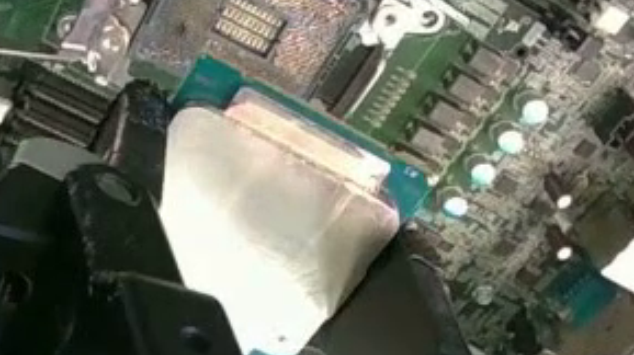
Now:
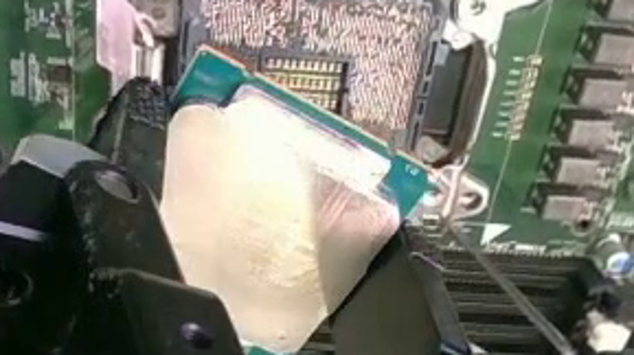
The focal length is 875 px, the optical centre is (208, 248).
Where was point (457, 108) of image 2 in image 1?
[347, 87]
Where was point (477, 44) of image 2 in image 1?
[378, 46]
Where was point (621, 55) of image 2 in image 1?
[467, 94]
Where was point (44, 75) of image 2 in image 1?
out of view
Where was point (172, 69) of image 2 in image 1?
out of view
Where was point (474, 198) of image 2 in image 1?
hidden
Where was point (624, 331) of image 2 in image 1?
hidden
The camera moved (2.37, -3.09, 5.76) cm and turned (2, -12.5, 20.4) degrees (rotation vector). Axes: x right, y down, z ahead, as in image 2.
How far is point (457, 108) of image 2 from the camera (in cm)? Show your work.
Same point in image 1: (347, 87)
Lens distortion: small
Without the rotation = (347, 87) rotated by (-2, 12.5, -20.4) degrees = (483, 36)
Parallax in y = 36 - 108 = -72 px
Pixels from centre = 36 - 248 = -212 px
Depth = (focal length * move down - pixels from centre * move ahead) / parallax = (875 * (-3.09) - (-212) * 5.76) / (-72) = (-2703.75 - (-1221.12)) / (-72) = -1482.63 / (-72) = 20.6 cm
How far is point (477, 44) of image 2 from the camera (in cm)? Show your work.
Same point in image 1: (378, 46)
Lens distortion: small
Without the rotation = (378, 46) rotated by (-2, 12.5, -20.4) degrees = (499, -17)
Parallax in y = -17 - 44 = -61 px
Pixels from centre = -17 - 248 = -265 px
Depth = (focal length * move down - pixels from centre * move ahead) / parallax = (875 * (-3.09) - (-265) * 5.76) / (-61) = (-2703.75 - (-1526.4)) / (-61) = -1177.35 / (-61) = 19.3 cm
